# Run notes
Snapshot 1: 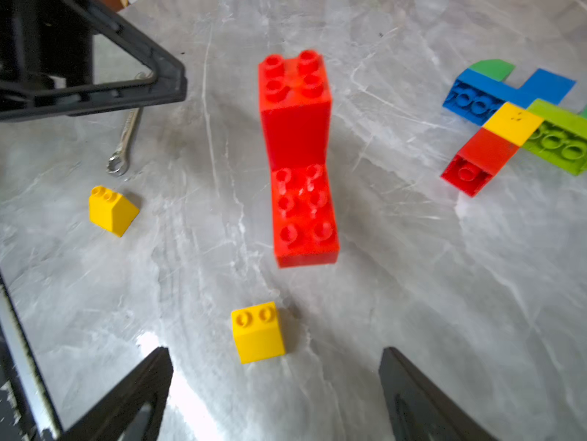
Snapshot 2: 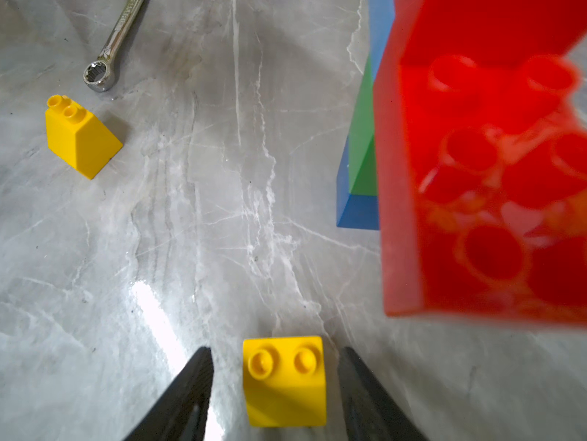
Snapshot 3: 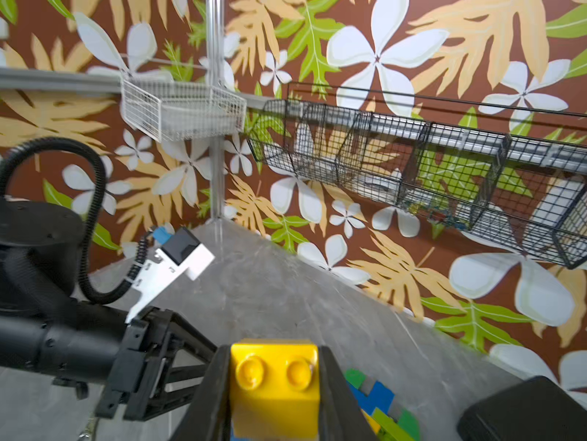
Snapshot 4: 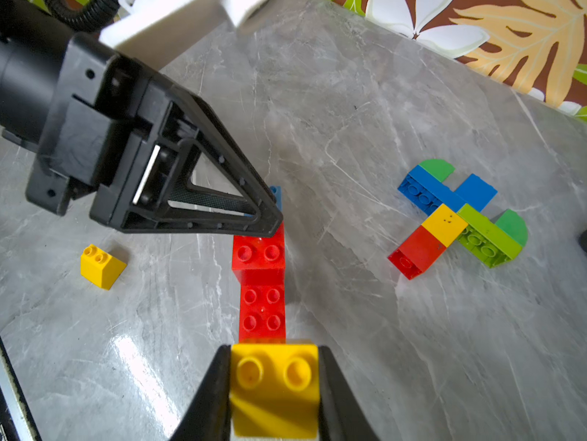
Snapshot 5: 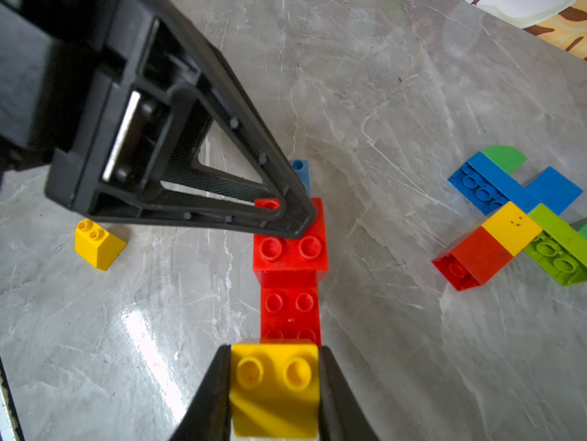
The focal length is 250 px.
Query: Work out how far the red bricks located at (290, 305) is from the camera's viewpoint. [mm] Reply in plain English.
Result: About 112 mm from the camera.
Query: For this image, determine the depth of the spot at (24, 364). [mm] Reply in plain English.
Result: That's 199 mm.
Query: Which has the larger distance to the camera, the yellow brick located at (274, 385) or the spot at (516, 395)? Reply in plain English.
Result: The more distant is the spot at (516, 395).
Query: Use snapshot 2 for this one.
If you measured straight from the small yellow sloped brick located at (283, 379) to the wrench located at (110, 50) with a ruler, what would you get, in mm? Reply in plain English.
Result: They're about 258 mm apart.
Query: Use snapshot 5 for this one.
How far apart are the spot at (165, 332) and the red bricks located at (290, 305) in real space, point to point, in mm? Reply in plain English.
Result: Estimated: 162 mm.
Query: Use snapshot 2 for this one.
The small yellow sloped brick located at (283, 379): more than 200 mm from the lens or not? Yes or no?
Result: No.
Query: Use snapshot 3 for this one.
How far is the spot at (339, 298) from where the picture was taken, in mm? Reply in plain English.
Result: I'd estimate 635 mm.
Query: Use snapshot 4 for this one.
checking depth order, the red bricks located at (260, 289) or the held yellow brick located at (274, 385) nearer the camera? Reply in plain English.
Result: The held yellow brick is closer.
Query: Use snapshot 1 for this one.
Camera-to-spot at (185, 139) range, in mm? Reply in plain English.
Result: 288 mm.
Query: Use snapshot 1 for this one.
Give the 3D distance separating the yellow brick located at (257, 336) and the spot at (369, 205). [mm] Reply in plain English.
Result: Just about 145 mm.
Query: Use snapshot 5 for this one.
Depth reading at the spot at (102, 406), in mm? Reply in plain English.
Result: It's 191 mm away.
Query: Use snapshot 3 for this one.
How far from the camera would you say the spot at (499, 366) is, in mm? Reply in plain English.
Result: About 548 mm.
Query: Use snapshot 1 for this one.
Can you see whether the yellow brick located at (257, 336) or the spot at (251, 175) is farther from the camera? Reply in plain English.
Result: Looks like the spot at (251, 175).
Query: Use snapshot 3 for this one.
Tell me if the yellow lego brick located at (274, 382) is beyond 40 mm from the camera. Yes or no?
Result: Yes.
